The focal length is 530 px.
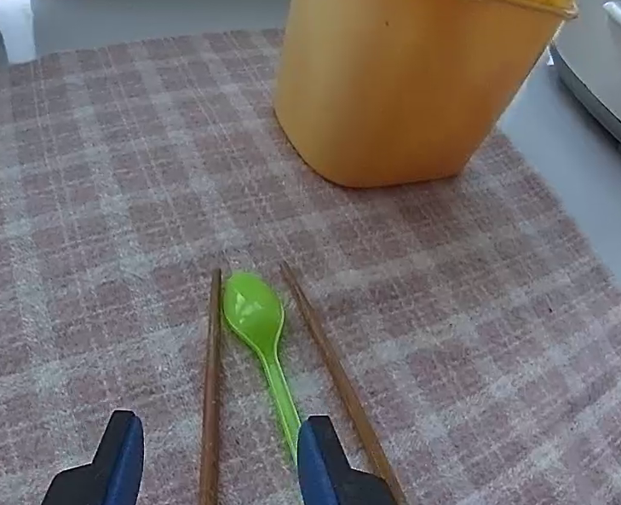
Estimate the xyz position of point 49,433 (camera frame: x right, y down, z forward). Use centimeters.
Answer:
(-9.5, 6.7, 16.9)

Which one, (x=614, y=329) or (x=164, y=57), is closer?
(x=614, y=329)

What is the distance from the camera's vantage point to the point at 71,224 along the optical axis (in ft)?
0.751

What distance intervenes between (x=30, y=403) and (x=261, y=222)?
0.140 metres

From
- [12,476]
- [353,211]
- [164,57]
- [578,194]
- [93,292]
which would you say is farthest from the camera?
[578,194]

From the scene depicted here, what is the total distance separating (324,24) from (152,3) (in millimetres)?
225

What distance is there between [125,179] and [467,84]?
7.05 inches

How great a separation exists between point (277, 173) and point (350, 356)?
4.40 inches

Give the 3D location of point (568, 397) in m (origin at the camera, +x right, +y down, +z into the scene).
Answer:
(0.141, 0.072, 0.249)

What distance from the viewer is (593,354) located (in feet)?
0.896

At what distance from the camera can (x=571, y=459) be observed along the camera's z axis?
226 millimetres

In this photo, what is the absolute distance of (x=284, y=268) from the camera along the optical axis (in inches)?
9.70

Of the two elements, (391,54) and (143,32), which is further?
(143,32)

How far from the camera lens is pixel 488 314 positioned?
0.267 metres

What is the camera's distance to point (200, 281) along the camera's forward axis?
23.0cm

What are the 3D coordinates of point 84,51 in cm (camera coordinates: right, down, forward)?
(-14.8, -14.1, 31.8)

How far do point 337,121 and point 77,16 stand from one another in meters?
0.242

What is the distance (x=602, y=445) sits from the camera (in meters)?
0.237

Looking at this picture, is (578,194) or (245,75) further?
(578,194)

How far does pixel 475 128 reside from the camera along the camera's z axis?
0.935ft

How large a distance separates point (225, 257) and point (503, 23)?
171mm

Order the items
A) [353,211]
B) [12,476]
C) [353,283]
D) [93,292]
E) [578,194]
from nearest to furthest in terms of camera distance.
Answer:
[12,476] → [93,292] → [353,283] → [353,211] → [578,194]

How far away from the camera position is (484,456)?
21.5 cm
